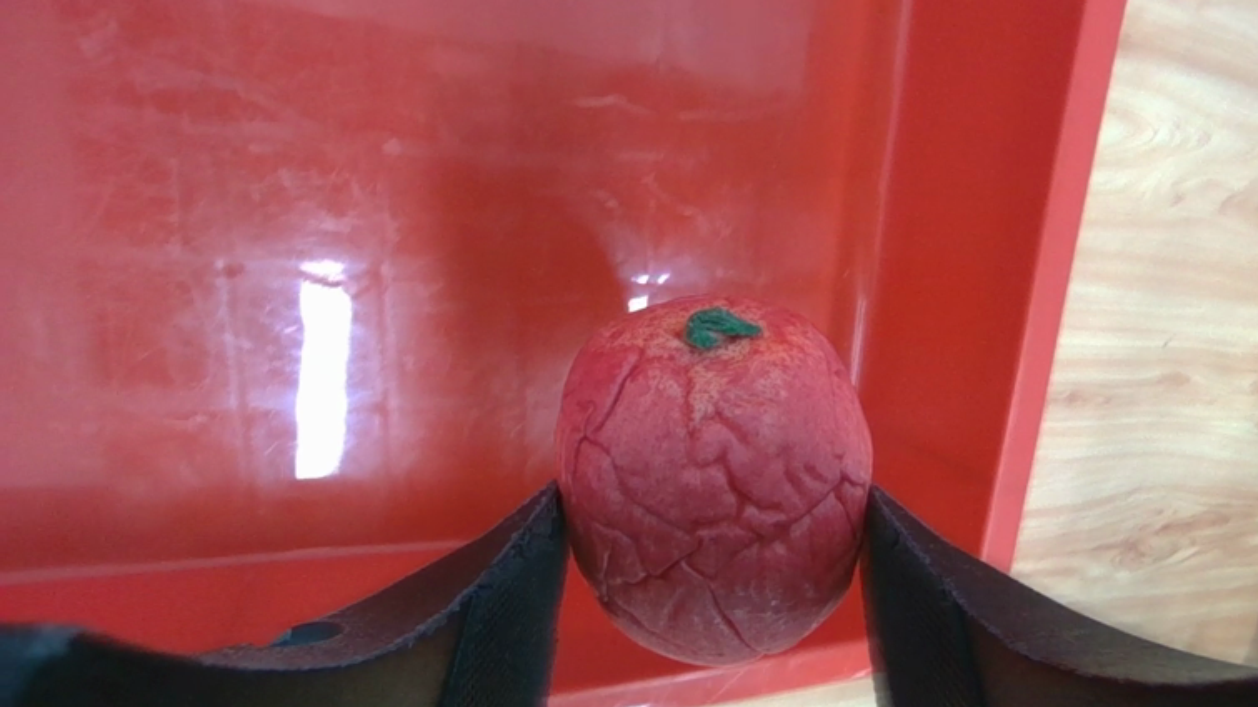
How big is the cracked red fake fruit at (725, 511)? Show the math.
Physical size: about 6.7 cm
Edges: (679, 299), (757, 659)
Size in the image = sqrt((757 - 679)^2 + (659 - 299)^2) = 368 px
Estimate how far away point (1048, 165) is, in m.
0.187
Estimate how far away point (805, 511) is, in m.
0.121
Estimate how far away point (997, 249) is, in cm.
20.5
